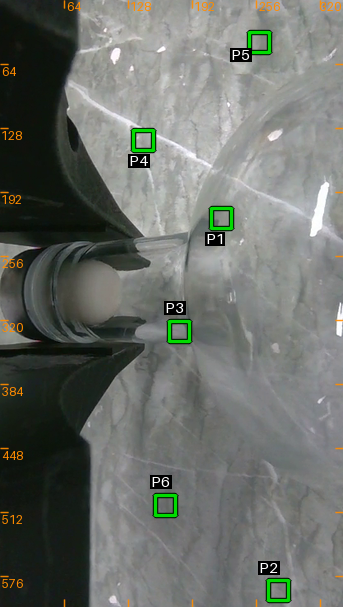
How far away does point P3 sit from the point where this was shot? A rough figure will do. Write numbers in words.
Six inches
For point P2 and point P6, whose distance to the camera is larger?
Point P6
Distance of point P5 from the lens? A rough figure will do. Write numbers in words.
Six inches
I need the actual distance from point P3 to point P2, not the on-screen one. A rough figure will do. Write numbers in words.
Four inches
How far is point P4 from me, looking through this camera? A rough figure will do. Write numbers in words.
Seven inches
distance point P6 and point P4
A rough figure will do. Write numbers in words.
Seven inches
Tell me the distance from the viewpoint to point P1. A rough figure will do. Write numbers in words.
Six inches
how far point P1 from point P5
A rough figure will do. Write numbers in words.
Three inches
